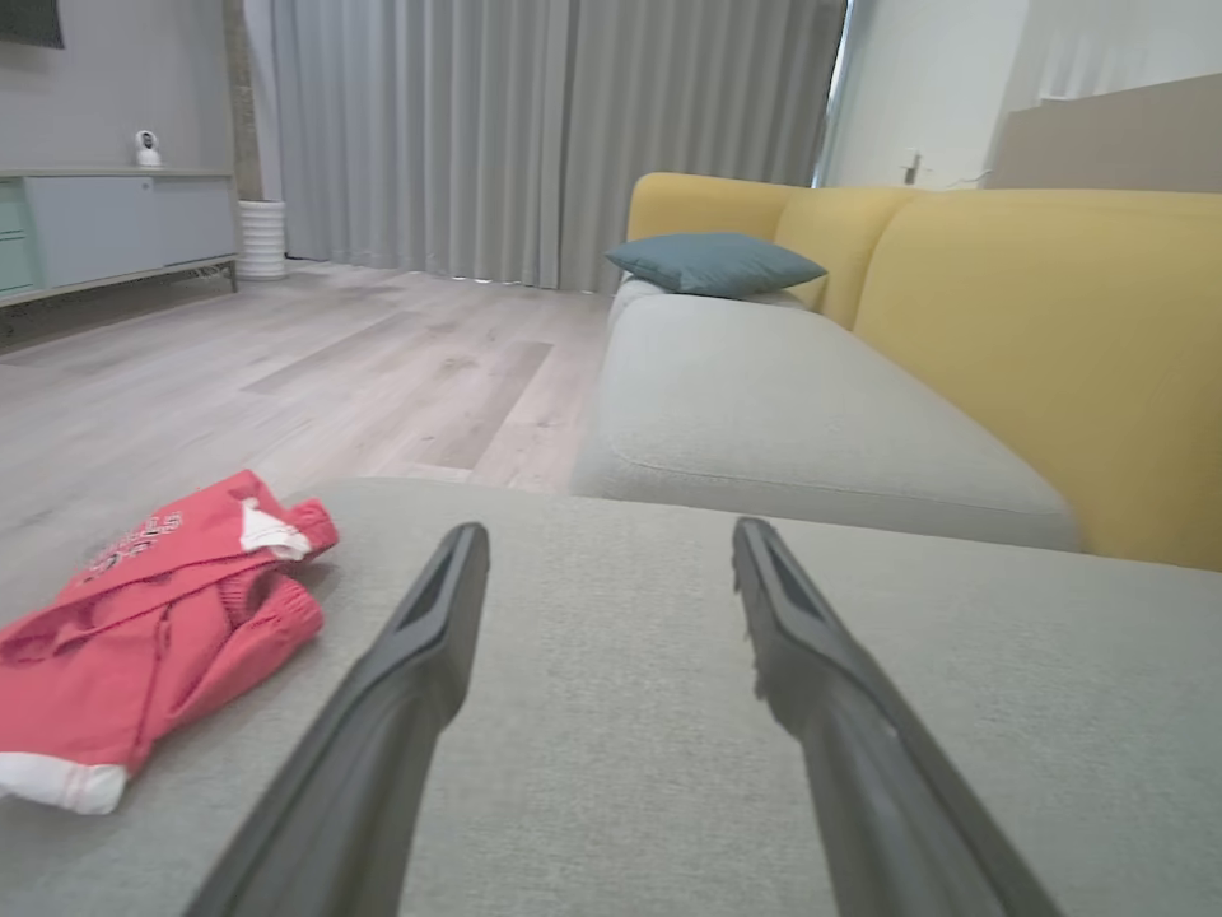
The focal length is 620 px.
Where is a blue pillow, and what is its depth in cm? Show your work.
Location: (716, 263)
Edges: (607, 253), (825, 275)
Span in pixels = sqrt((825 - 607)**2 + (275 - 253)**2) = 219 px
Actual span ~ 64.8 cm
Distance = focal length * actual span / span in pixels = 620 * 64.8 / 219 = 183.5 cm
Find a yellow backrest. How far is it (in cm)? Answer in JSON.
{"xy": [1128, 357], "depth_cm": 68.0}
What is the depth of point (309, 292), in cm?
290.0
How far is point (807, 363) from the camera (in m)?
1.00
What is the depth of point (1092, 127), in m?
1.24
